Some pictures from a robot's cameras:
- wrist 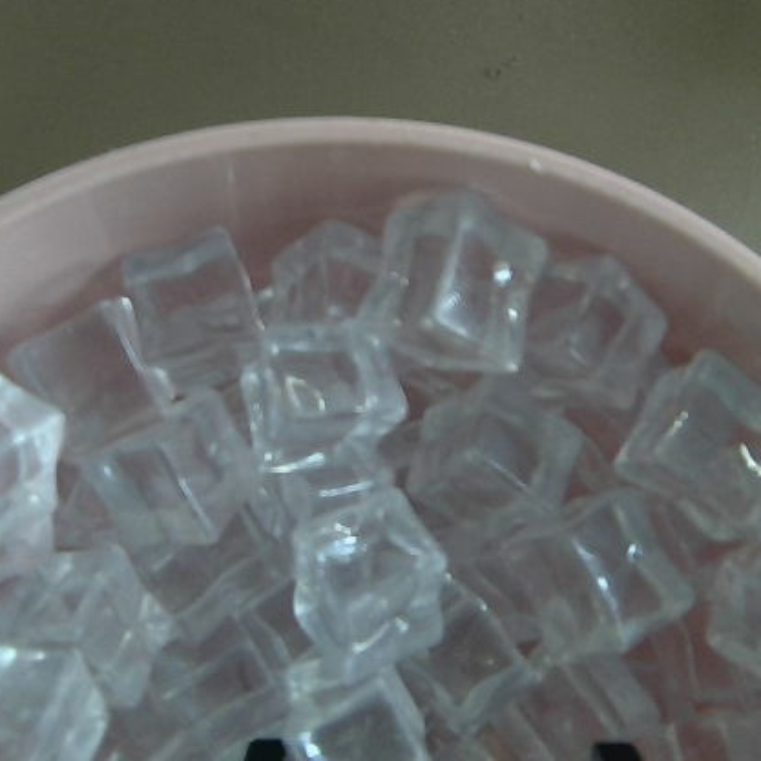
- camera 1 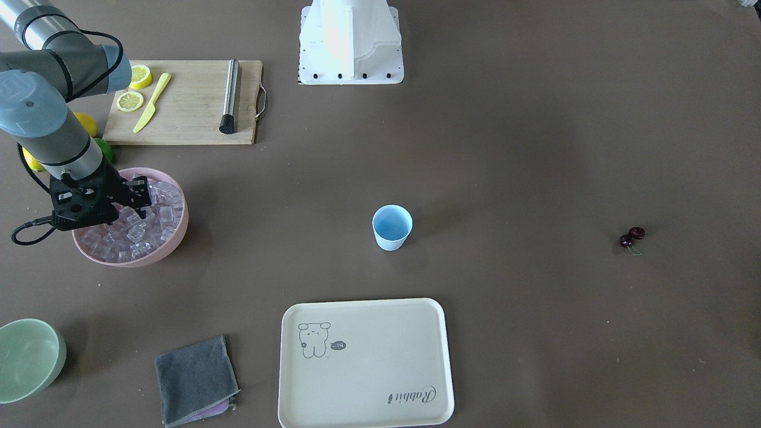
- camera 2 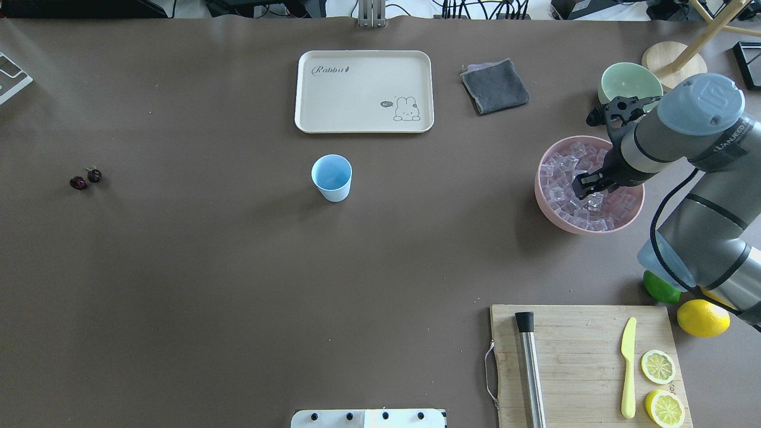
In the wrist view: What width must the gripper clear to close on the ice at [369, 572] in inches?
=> About 1.2 inches.
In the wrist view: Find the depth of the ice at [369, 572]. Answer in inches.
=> Close to 6.2 inches.
